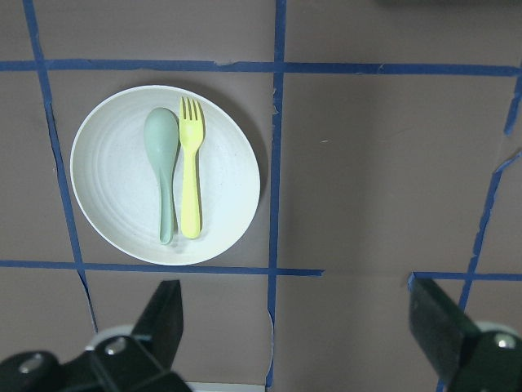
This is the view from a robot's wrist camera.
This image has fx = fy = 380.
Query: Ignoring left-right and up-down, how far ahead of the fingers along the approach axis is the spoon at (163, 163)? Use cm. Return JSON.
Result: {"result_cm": 24.1}
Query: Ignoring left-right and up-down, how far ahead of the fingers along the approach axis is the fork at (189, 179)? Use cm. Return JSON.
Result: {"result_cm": 24.9}
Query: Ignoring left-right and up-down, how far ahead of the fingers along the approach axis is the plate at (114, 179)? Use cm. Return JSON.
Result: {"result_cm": 25.9}
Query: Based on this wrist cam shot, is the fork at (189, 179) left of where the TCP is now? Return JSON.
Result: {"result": true}
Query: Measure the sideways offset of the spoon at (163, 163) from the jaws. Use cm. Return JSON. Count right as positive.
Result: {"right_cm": -12.4}
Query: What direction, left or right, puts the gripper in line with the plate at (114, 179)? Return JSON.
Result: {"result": "left"}
